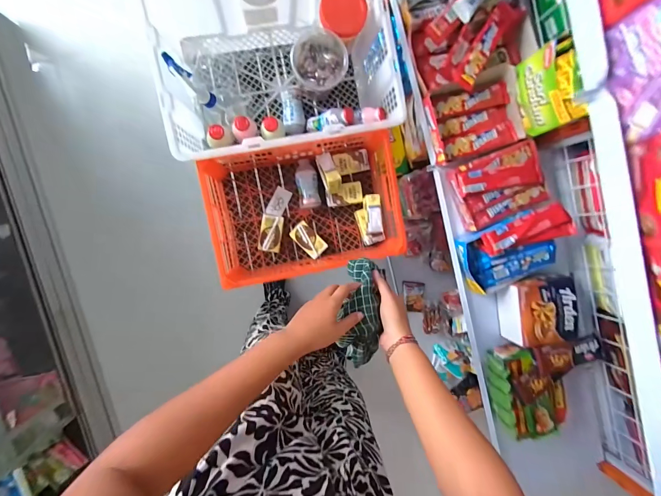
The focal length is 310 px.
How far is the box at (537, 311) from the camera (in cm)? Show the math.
Endpoints: (497, 311), (578, 311)
True span ≈ 18.8 cm
Span in the image = 578 − 497 = 81 px
Distance from the camera = focal length × true span / span in the image = 310 × 18.8 / 81 = 72.0 cm
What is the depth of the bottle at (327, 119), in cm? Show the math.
Endpoints: (306, 124), (353, 114)
True span ≈ 11.0 cm
Span in the image = √((353 − 306)² + (124 − 114)²) = 48 px
Distance from the camera = focal length × true span / span in the image = 310 × 11.0 / 48 = 71.0 cm
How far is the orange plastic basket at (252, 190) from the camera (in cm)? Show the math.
Endpoints: (208, 225), (398, 192)
True span ≈ 44.4 cm
Span in the image = √((398 − 208)² + (225 − 192)²) = 193 px
Distance from the camera = focal length × true span / span in the image = 310 × 44.4 / 193 = 71.3 cm
